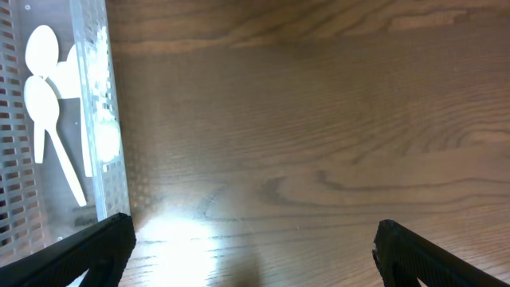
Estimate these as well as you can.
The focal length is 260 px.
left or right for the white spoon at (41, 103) left
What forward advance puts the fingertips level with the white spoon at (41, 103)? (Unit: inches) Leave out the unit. 9.0
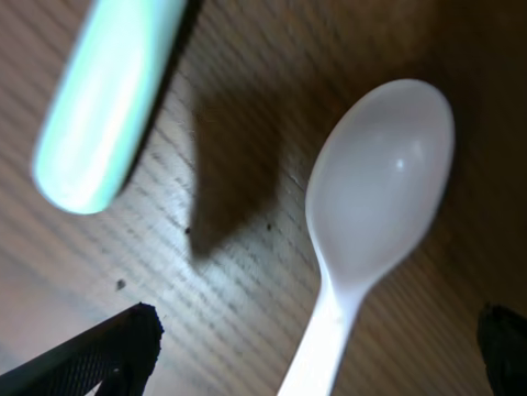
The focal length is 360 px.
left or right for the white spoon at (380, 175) right
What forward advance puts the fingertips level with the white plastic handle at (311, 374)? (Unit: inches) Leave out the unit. 0.6
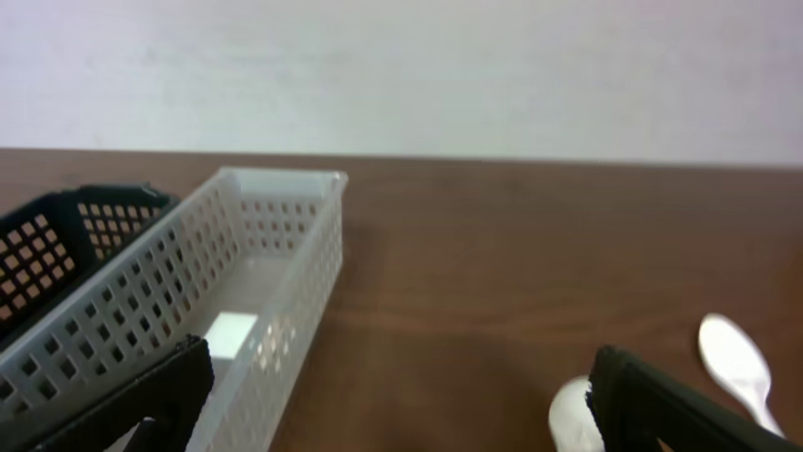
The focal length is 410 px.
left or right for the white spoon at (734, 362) right
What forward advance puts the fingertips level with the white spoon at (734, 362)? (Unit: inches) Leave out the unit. 6.0
